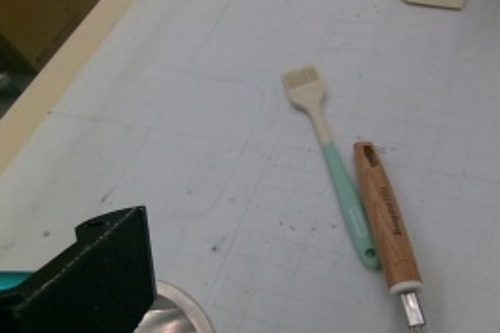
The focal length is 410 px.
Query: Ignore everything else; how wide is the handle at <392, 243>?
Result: roughly 2.0 cm
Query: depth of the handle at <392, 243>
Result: Approximately 25.5 cm.
